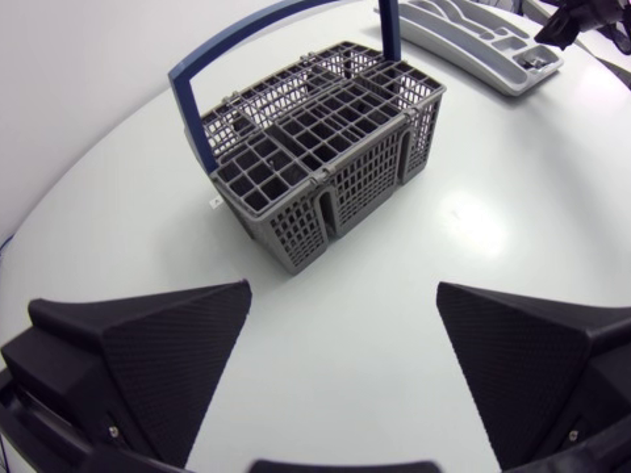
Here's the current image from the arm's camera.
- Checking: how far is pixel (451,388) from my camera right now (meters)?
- Somewhere near 0.229 meters.
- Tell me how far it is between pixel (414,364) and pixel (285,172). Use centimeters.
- ~20.3 centimeters
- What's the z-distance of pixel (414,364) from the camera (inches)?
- Estimated at 9.7 inches.
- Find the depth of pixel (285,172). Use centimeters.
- About 21.6 centimeters from the camera.
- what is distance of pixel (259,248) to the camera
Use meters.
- Approximately 0.324 meters.
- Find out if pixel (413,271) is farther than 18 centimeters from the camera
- yes
